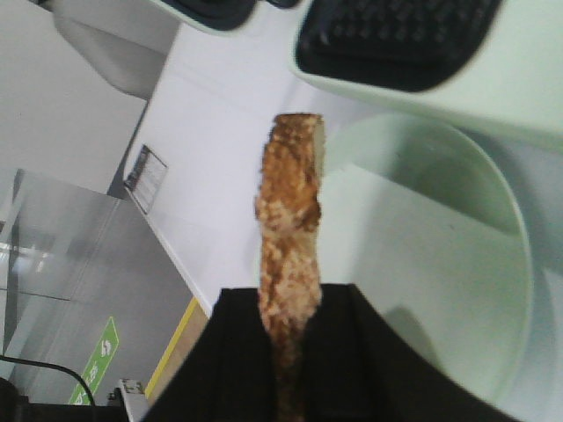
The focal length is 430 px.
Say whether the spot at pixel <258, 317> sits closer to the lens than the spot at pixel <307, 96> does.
yes
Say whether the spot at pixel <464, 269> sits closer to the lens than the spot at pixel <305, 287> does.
no
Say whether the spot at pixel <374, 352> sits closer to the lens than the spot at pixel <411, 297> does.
yes
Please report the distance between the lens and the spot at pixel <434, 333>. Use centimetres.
It's 21.1 cm away.
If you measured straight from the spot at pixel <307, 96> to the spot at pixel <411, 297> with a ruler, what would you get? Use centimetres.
19.9 cm
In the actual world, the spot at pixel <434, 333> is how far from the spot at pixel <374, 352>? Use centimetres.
That's roughly 14.1 cm.
